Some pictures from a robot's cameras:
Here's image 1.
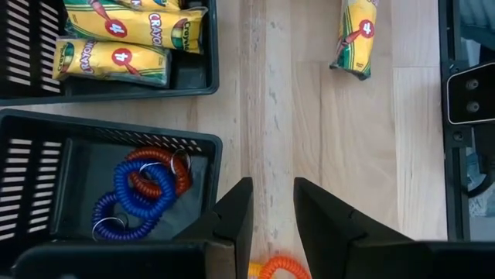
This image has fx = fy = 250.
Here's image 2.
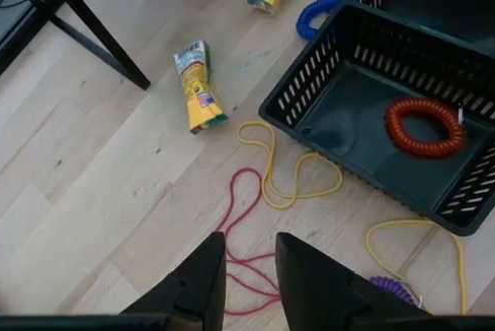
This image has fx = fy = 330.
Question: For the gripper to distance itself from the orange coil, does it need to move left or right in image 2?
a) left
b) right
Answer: a

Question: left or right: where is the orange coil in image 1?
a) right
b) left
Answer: b

